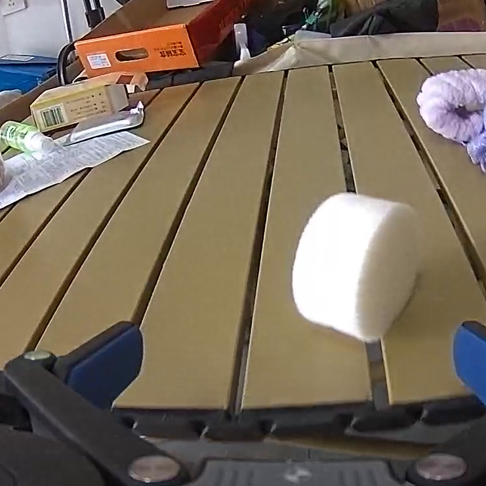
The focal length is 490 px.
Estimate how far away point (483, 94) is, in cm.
35.4
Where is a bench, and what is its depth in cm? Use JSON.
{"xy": [198, 187], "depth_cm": 37.5}
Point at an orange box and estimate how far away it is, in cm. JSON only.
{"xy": [172, 37], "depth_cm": 67.8}
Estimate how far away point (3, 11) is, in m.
1.119
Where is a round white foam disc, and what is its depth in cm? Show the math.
Pixel: (355, 266)
Endpoints: (334, 329), (377, 199)
Size in the image = sqrt((377 - 334)**2 + (329 - 199)**2) = 137 px
Real size ~ 5.7 cm
Depth = focal length * real size / size in the image = 490 * 5.7 / 137 = 20.4 cm
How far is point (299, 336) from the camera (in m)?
0.225
